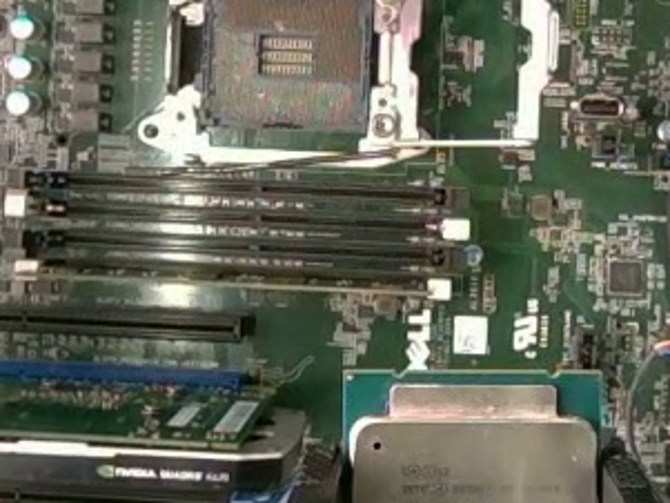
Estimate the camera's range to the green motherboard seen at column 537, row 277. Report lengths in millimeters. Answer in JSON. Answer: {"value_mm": 306}
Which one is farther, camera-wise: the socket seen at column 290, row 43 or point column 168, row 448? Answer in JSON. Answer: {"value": "socket seen at column 290, row 43"}
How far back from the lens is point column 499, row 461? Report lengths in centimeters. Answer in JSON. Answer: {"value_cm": 15.2}
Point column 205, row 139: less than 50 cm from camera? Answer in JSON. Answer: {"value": true}
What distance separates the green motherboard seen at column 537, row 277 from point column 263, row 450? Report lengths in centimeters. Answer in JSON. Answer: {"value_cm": 11.4}
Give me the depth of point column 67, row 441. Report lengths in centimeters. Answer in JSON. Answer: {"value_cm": 25.5}
